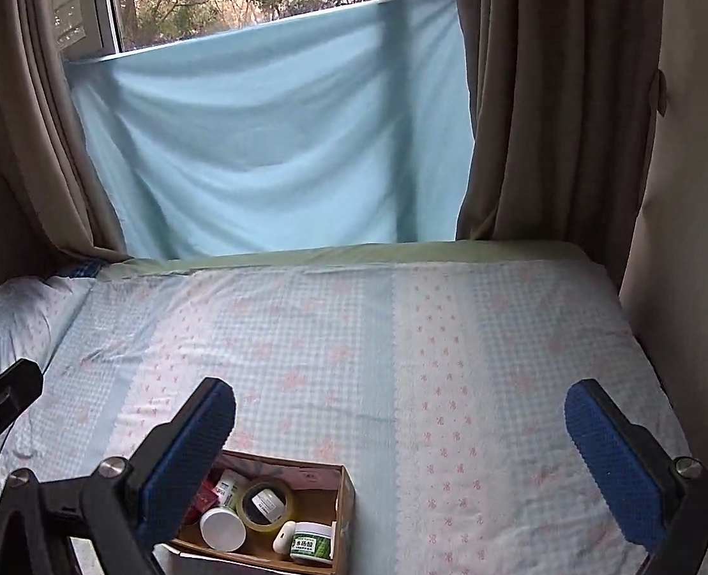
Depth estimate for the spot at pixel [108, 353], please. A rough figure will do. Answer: approx. 0.88 m
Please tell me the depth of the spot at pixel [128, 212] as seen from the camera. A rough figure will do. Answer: approx. 1.32 m
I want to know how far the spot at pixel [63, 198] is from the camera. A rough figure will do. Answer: approx. 0.97 m
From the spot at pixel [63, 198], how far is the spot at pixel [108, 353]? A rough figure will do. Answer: approx. 0.53 m
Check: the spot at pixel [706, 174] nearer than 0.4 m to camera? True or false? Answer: false
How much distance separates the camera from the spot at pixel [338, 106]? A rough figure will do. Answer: approx. 1.01 m
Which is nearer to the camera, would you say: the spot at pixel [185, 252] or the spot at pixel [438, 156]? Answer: the spot at pixel [438, 156]
